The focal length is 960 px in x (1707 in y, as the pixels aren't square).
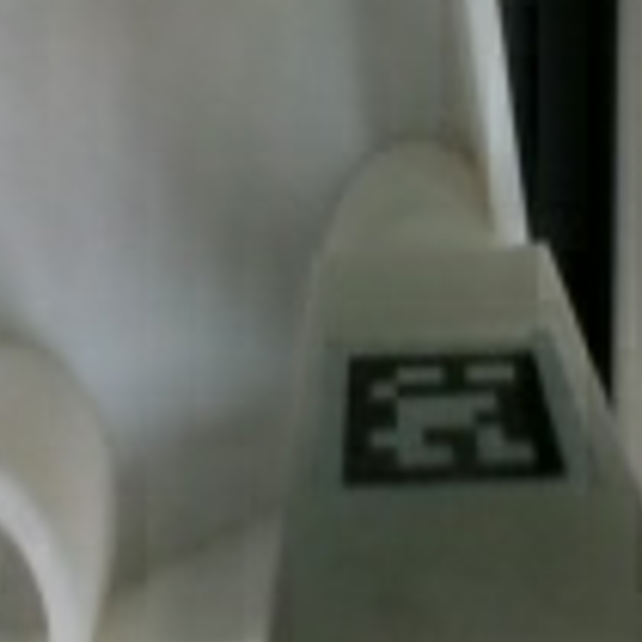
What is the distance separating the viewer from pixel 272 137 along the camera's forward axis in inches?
6.08

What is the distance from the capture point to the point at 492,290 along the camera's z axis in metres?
0.101

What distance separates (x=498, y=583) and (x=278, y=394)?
0.094 metres

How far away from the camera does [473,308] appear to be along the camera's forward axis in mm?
98

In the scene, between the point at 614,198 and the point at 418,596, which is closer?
the point at 418,596

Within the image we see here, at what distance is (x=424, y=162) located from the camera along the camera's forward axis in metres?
0.148

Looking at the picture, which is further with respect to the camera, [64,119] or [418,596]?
[64,119]

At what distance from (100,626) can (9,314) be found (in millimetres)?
31

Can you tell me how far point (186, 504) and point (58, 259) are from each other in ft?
0.100

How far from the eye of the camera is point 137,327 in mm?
159

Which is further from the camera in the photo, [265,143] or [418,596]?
[265,143]

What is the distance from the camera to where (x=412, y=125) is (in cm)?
15.3

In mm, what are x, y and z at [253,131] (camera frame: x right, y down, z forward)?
(-11, -17, 154)

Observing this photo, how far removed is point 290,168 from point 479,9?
0.134 feet

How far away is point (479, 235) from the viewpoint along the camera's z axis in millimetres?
113

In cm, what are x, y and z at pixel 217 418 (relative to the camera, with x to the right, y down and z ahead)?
(-1.7, 0.9, 16.2)

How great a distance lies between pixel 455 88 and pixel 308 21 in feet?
0.079

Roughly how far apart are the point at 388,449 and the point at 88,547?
0.250 feet

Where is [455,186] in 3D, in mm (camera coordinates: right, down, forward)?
(17, -10, 122)

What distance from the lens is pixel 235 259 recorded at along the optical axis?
158 millimetres

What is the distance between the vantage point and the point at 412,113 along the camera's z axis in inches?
6.03
